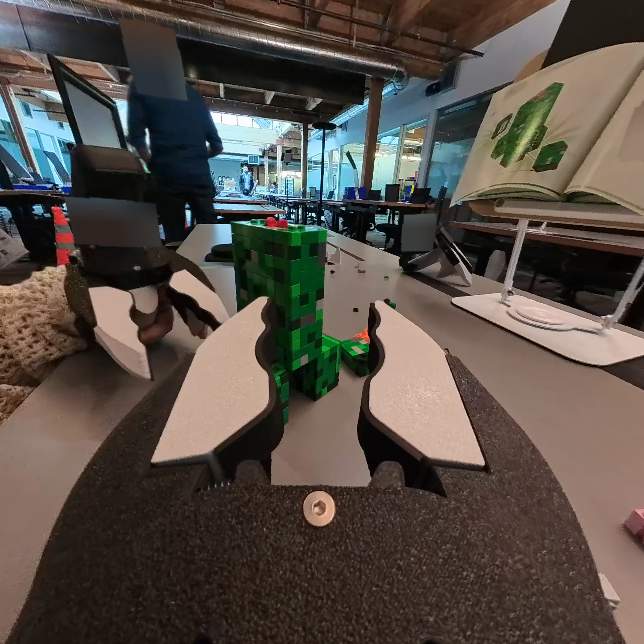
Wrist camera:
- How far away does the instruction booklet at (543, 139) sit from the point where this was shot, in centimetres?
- ~34.9 centimetres.
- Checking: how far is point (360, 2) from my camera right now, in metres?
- ~3.777 metres.
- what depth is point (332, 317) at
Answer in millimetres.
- ~401 millimetres.
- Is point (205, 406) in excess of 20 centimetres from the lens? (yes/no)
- No.
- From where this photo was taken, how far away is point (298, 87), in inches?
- ~179.0 inches.
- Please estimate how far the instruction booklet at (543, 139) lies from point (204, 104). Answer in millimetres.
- ~1949 millimetres.
